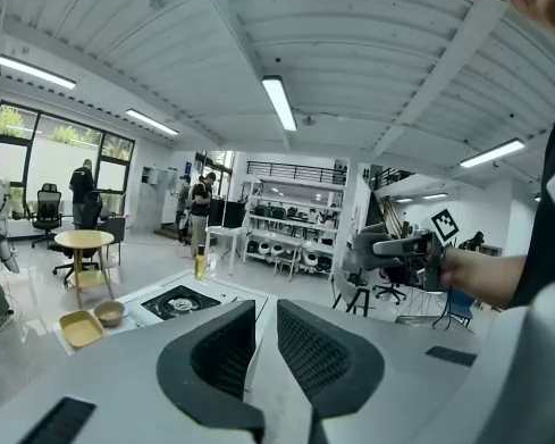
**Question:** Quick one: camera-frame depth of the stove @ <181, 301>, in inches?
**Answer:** From where the picture was taken, the stove @ <181, 301> is about 24.0 inches away.

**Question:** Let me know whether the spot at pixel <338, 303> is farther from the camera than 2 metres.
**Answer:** Yes

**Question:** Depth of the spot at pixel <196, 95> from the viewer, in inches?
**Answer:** The distance from the camera to the spot at pixel <196, 95> is 93.2 inches.

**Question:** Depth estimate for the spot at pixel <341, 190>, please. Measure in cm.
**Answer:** The spot at pixel <341, 190> is at a depth of 408.1 centimetres.

